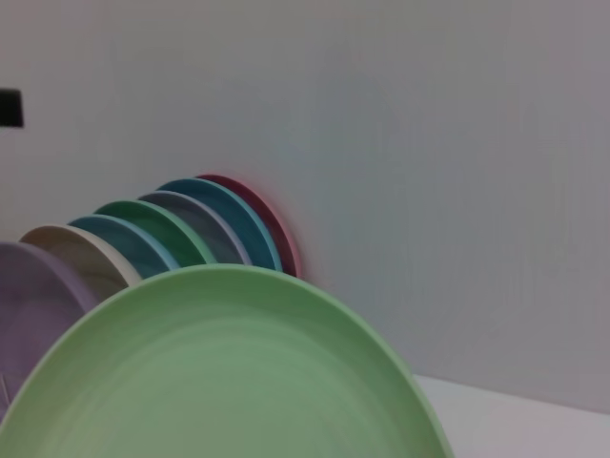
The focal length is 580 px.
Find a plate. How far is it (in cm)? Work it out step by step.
Pixel: (223, 200)
Edges: (182, 179), (278, 256)
Size in pixels = sqrt((278 - 182)^2 + (256 - 179)^2) = 123 px
Real size: about 12.0 cm
Distance from the camera = focal length * real size / size in pixels = 580 * 12.0 / 123 = 56.6 cm
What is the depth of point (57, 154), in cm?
67.9
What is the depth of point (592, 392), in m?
0.47
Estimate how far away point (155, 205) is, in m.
0.49
